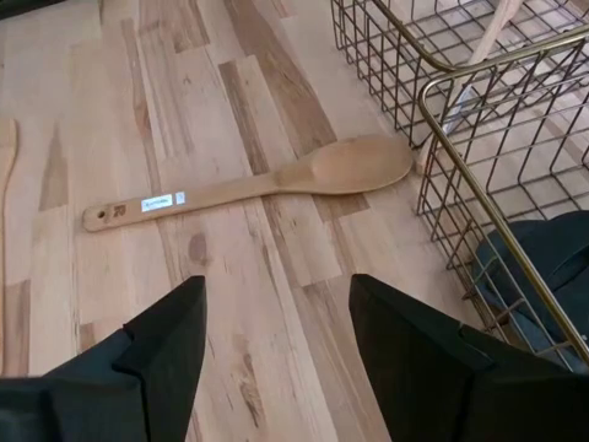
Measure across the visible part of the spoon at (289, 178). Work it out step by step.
True size ≈ 31.4 cm
Endpoints: (82, 220), (414, 153)
Apparent size = √((414 − 82)² + (220 − 153)²) = 339 px
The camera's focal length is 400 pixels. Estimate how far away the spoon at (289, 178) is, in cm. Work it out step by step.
Depth = focal length × true size ÷ apparent size = 400 × 31.4 ÷ 339 = 37.1 cm
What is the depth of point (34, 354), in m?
0.320
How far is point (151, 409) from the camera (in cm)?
6.2
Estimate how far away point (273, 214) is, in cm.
35.3
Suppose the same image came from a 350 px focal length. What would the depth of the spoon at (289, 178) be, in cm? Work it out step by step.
Depth = focal length × true size ÷ apparent size = 350 × 31.4 ÷ 339 = 32.4 cm
